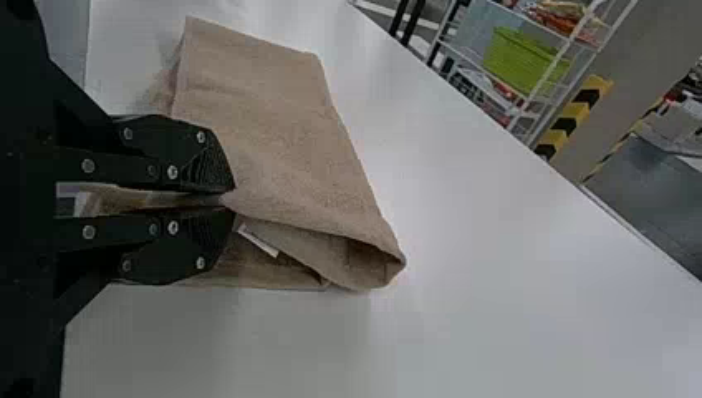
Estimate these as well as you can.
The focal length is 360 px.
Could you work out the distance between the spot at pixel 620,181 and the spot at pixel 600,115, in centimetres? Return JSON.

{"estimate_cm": 160.2}

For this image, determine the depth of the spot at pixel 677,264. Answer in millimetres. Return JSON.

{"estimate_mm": 2454}

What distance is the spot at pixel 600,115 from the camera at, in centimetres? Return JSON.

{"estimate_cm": 223.9}

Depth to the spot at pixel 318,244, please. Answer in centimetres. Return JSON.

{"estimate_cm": 24.0}

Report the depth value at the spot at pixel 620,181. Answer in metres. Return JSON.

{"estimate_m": 3.431}

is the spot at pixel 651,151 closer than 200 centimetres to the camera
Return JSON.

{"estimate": false}

